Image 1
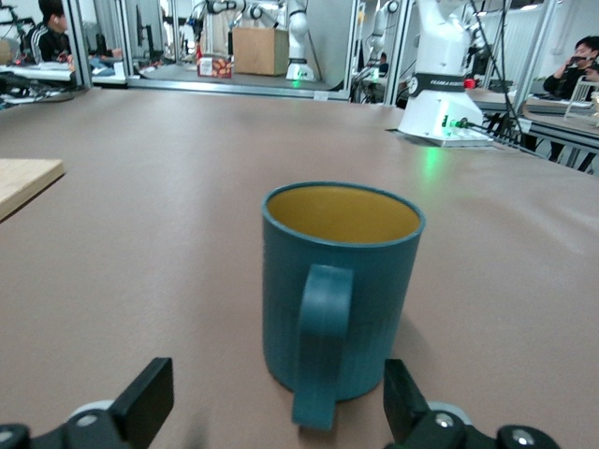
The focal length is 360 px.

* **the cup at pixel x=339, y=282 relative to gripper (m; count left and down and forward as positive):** (-0.02, -0.04, -0.02)
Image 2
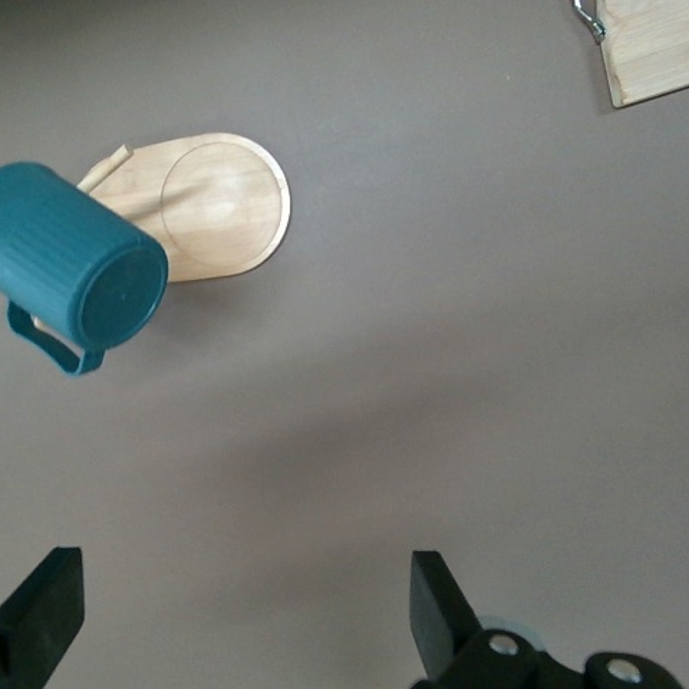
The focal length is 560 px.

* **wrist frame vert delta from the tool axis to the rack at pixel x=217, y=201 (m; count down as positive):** -0.17
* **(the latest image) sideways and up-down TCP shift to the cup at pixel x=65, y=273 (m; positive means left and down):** (0.10, -0.09)
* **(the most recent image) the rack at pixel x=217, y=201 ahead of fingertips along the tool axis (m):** 0.39
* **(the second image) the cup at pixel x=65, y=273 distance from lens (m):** 0.29
